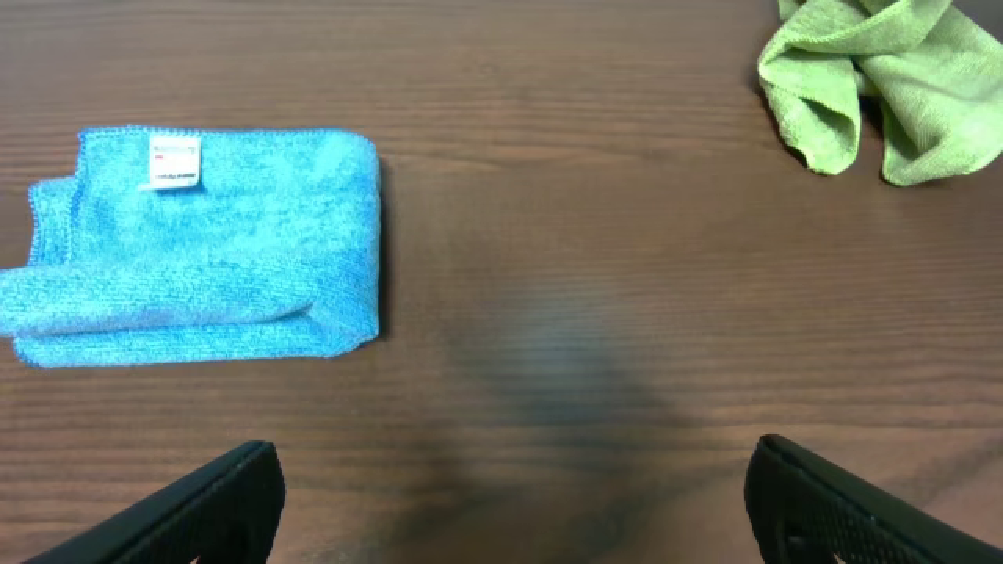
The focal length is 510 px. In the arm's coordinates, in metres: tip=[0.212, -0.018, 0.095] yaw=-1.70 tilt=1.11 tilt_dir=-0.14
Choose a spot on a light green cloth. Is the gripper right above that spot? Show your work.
Light green cloth: pixel (928, 57)
Going straight down, the gripper lands at: (492, 560)
Gap right in the picture ~ 0.259 m
Gap up in the picture ~ 0.267 m
Picture right, in the arm's axes = (cos(yaw), sin(yaw)) = (cos(-1.70), sin(-1.70)) = (-0.129, -0.992)
Picture up, in the arm's axes = (-sin(yaw), cos(yaw)) = (0.992, -0.129)
Move = gap right * picture right + gap up * picture up = 0.259 * (-0.129, -0.992) + 0.267 * (0.992, -0.129) = (0.231, -0.291) m
New position = tip + move = (0.212, -0.018) + (0.231, -0.291) = (0.443, -0.309) m
Distance to move = sqrt(0.231**2 + (-0.291)**2) = 0.372 m
Lined up (within 0.02 m)? 0.372 >= 0.02, so no
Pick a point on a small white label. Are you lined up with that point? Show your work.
Small white label: pixel (176, 151)
Going straight down, the gripper lands at: (492, 560)
Gap right in the picture ~ -0.159 m
Gap up in the picture ~ 0.169 m
Picture right, in the arm's axes = (cos(yaw), sin(yaw)) = (cos(-1.70), sin(-1.70)) = (-0.129, -0.992)
Picture up, in the arm's axes = (-sin(yaw), cos(yaw)) = (0.992, -0.129)
Move = gap right * picture right + gap up * picture up = -0.159 * (-0.129, -0.992) + 0.169 * (0.992, -0.129) = (0.188, 0.136) m
New position = tip + move = (0.212, -0.018) + (0.188, 0.136) = (0.400, 0.118) m
Distance to move = sqrt(0.188**2 + 0.136**2) = 0.232 m
Lined up (within 0.02 m)? 0.232 >= 0.02, so no
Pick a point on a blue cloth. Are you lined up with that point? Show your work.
Blue cloth: pixel (221, 271)
Going straight down, the gripper lands at: (492, 560)
Gap right in the picture ~ -0.116 m
Gap up in the picture ~ 0.101 m
Picture right, in the arm's axes = (cos(yaw), sin(yaw)) = (cos(-1.70), sin(-1.70)) = (-0.129, -0.992)
Picture up, in the arm's axes = (-sin(yaw), cos(yaw)) = (0.992, -0.129)
Move = gap right * picture right + gap up * picture up = -0.116 * (-0.129, -0.992) + 0.101 * (0.992, -0.129) = (0.115, 0.102) m
New position = tip + move = (0.212, -0.018) + (0.115, 0.102) = (0.327, 0.084) m
Distance to move = sqrt(0.115**2 + 0.102**2) = 0.154 m
Lined up (within 0.02 m)? 0.154 >= 0.02, so no
